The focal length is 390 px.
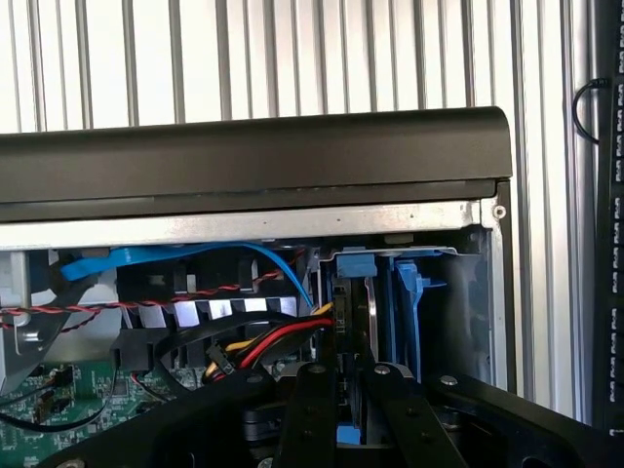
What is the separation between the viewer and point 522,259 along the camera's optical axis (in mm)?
324

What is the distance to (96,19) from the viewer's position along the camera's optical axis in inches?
12.75

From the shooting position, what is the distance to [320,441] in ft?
0.239

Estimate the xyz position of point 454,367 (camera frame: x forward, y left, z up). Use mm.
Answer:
(202, -76, -68)

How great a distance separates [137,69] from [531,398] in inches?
17.32

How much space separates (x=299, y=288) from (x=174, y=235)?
0.084m

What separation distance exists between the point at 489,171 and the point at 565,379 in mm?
276

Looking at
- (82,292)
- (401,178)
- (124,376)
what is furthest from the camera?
(124,376)

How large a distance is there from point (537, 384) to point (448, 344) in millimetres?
182

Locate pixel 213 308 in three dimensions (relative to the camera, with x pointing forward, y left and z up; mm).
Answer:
(225, 58, -41)

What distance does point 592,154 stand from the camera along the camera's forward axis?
1.043 feet

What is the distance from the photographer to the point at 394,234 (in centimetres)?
15.5

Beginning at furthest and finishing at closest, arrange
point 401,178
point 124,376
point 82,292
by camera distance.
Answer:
point 124,376
point 82,292
point 401,178

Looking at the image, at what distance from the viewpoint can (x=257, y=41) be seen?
1.057 ft

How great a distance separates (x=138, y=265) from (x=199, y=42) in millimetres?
208

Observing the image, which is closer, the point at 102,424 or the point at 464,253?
the point at 464,253

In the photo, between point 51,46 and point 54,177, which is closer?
point 54,177

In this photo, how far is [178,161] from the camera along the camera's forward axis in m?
0.148

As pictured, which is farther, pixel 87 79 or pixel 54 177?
pixel 87 79

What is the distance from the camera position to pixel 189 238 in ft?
0.494

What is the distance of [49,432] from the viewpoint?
31.1 centimetres

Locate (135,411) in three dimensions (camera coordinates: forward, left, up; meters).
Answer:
(0.311, 0.144, -0.142)

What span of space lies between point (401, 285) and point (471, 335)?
4.1 centimetres
